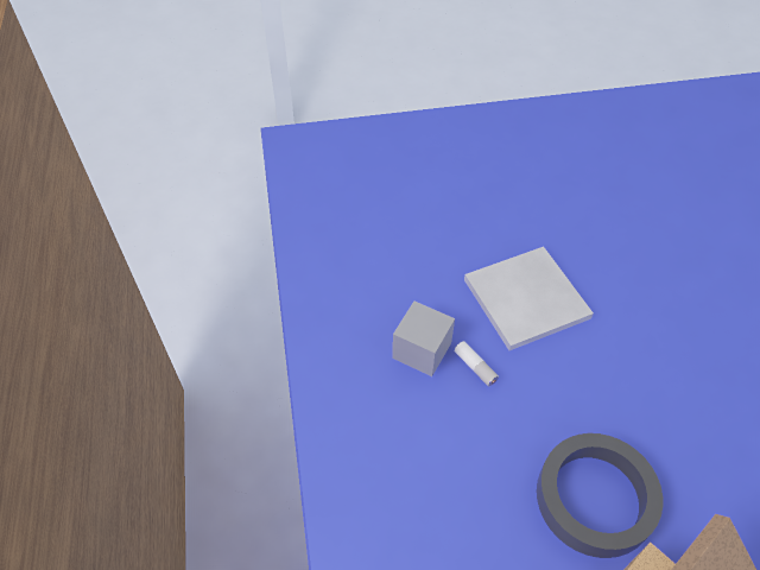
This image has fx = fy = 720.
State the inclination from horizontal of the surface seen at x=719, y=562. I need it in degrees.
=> About 43°.
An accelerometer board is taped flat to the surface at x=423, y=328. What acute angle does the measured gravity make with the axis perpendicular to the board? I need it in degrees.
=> About 0°.
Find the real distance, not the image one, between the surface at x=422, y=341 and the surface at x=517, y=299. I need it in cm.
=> About 13.1 cm.
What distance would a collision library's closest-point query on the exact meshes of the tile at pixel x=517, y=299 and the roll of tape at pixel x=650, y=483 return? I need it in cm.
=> About 11.2 cm.
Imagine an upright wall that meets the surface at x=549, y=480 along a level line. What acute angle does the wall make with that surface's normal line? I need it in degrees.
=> About 0°.
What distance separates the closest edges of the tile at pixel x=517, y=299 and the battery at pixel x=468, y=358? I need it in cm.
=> About 3.3 cm.
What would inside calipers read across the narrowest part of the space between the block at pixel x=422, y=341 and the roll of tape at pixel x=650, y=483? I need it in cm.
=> About 13.3 cm.
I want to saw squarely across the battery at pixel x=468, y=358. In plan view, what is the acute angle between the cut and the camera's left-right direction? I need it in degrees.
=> About 37°.
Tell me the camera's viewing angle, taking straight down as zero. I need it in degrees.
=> About 37°.
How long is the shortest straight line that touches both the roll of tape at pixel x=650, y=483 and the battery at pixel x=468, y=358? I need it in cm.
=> About 8.6 cm.
